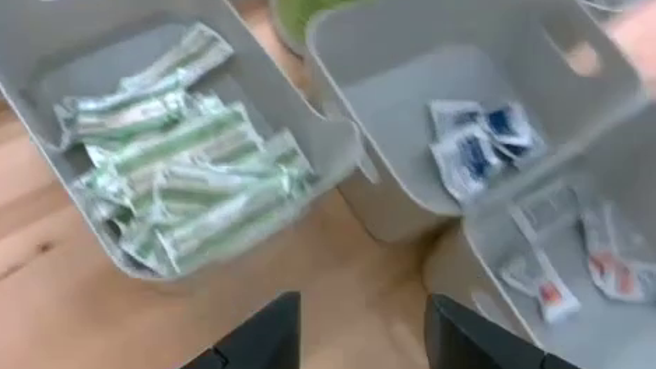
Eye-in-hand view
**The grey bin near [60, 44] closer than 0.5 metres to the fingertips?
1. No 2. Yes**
2. Yes

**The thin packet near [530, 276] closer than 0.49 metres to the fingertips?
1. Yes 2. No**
1. Yes

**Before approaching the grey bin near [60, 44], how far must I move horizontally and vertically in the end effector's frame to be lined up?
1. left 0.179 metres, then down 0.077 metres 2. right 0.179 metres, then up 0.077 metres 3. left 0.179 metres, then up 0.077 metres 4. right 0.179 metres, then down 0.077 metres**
3. left 0.179 metres, then up 0.077 metres

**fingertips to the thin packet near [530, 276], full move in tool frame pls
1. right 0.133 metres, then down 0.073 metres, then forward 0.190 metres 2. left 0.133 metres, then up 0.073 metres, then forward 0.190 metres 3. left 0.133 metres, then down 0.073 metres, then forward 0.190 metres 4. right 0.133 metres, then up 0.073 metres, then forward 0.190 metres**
1. right 0.133 metres, then down 0.073 metres, then forward 0.190 metres

